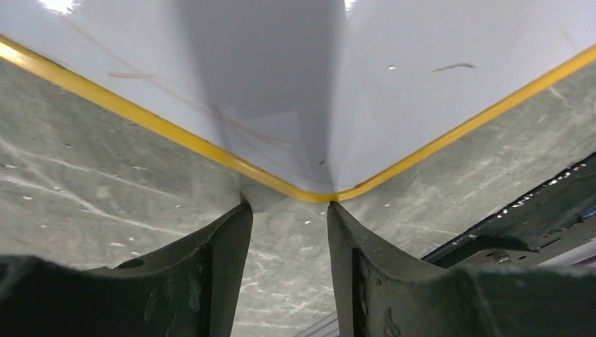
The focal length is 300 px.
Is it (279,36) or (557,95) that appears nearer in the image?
(279,36)

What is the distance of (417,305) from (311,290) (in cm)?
23.4

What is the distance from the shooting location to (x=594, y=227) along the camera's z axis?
0.219m

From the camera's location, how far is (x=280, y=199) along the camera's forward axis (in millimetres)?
147

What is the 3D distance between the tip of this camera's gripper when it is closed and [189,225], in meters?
0.050

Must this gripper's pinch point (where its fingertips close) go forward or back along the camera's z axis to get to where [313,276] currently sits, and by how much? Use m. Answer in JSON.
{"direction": "forward", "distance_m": 0.088}

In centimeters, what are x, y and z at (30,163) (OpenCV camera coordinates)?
(-9.6, -0.3, 10.8)

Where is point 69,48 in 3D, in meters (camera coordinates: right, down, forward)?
(-0.060, -0.032, 0.079)

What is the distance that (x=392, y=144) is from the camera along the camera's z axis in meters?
0.127

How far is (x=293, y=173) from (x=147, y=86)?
67mm

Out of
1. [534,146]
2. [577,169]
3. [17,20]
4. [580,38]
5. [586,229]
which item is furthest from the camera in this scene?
[586,229]

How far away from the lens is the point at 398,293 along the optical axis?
0.151 ft

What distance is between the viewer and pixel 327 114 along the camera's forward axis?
10.9 cm

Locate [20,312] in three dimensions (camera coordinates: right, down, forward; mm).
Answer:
(-30, 16, 33)

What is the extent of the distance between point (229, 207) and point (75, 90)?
0.258ft

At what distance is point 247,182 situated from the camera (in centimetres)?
13.3

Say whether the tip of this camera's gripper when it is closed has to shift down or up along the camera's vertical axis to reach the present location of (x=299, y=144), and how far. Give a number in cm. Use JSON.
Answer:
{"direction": "up", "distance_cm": 2.7}

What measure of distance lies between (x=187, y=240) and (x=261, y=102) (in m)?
0.050

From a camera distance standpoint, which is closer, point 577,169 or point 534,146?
point 534,146

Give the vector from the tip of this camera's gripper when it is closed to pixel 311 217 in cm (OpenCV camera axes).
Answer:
(1.4, 0.8, 1.6)

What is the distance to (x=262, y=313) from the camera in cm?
30.1

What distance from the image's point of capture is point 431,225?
0.193 metres

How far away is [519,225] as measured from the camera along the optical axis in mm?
207

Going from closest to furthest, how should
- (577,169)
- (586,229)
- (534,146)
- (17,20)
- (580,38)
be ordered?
(17,20) < (580,38) < (534,146) < (577,169) < (586,229)

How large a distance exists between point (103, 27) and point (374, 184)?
120 millimetres

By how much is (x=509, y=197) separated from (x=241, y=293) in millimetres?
203

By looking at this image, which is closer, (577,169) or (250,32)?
(250,32)
